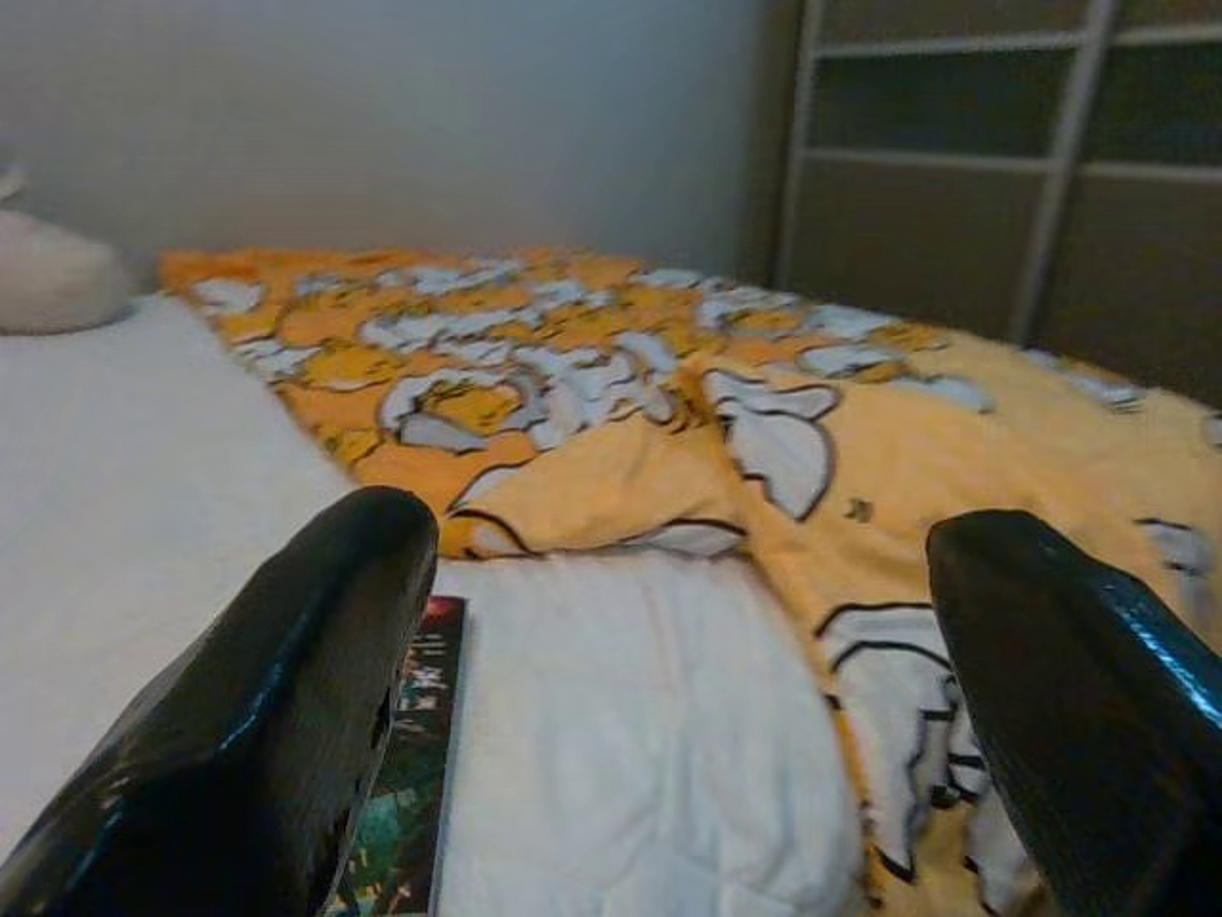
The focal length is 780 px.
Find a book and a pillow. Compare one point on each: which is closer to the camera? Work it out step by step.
Book: at (392, 874), depth ~ 32.1 cm
Pillow: at (65, 281), depth ~ 93.9 cm
Compare the depths: 32.1 < 93.9
Answer: book
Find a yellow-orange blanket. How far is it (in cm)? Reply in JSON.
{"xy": [566, 402], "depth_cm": 76.4}
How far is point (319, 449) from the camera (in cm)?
69.2
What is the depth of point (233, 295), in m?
1.081
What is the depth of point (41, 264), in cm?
92.7
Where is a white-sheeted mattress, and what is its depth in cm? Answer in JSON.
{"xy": [652, 768], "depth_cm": 39.4}
